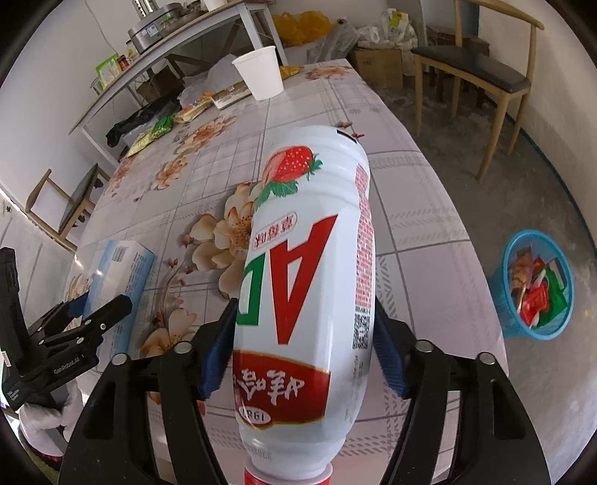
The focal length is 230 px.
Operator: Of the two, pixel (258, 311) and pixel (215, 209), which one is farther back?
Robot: Pixel (215, 209).
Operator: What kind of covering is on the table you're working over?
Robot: It's a pale checked tablecloth with a pattern of large flowers.
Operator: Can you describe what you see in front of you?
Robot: My gripper is around an upside-down white bottle with red and green print, above a table with a floral cloth. A white cup, some packets and a light blue and white box are also on the table, with another black gripper at the left. Around the table I can see wooden chairs with dark seats, a side table with metal cookware, and a blue bin on the floor.
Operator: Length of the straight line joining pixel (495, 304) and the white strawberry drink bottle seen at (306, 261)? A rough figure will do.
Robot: About 51 centimeters.
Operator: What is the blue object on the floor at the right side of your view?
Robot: A bin with colourful wrappers in it.
